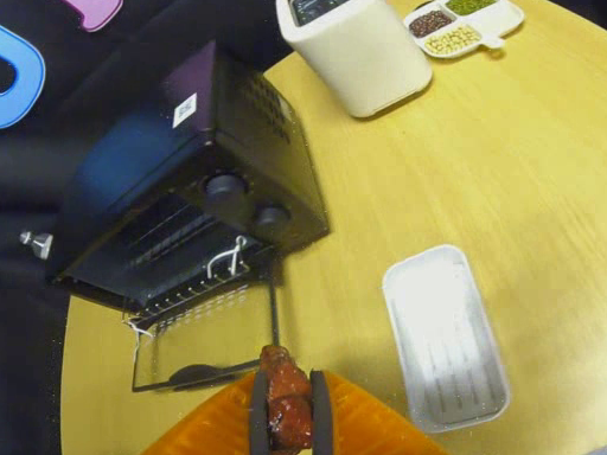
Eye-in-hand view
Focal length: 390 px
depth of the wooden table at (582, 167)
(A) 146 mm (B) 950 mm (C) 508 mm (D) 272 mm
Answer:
(D)
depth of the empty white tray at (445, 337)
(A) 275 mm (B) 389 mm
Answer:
(A)
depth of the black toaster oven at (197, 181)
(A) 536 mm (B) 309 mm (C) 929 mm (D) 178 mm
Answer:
(B)
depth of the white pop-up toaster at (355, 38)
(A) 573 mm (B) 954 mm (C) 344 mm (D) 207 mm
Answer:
(C)
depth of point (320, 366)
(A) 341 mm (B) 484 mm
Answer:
(A)
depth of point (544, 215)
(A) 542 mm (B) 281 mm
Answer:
(B)
